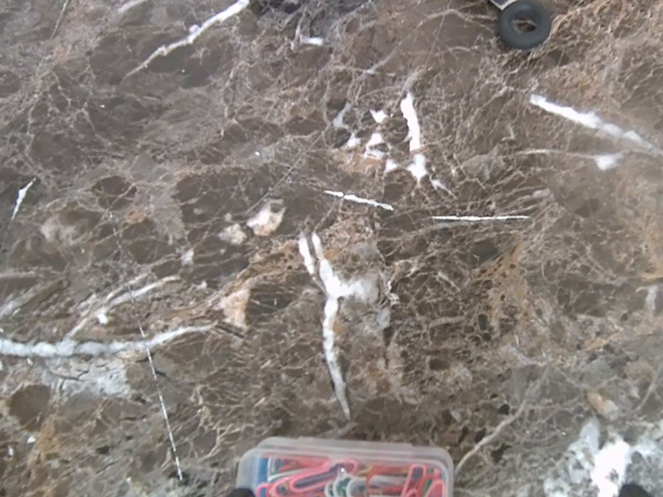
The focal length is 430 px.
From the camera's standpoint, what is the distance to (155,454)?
17.7cm

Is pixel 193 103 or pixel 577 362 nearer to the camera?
pixel 577 362

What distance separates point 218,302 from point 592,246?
15.2 centimetres

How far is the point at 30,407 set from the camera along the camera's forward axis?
0.20 m

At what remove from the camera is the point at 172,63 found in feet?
0.75

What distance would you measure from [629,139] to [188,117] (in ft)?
0.64

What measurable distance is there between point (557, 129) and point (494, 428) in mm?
118

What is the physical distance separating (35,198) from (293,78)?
0.12m

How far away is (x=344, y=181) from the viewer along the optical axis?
0.19 m

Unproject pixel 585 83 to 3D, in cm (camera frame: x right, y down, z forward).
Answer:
(11.1, -6.8, 16.9)

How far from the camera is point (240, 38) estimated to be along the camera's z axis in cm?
22.2

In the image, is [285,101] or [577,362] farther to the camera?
[285,101]

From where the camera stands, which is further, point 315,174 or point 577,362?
point 315,174

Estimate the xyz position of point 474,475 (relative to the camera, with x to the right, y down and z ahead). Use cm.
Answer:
(5.1, 7.7, 14.3)

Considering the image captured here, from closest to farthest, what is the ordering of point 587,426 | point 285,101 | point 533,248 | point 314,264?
point 587,426 < point 533,248 < point 314,264 < point 285,101

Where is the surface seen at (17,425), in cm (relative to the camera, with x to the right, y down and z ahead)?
(-11.6, 6.4, 19.6)

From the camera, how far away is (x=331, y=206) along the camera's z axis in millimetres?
186

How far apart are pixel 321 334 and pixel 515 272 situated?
80 mm

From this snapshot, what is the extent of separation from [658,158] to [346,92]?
0.14 metres

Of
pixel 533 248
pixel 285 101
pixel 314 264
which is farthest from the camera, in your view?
pixel 285 101

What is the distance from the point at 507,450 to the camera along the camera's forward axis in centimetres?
14.1

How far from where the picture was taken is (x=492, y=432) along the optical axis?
14.4 cm

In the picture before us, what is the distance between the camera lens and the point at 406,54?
0.20 metres
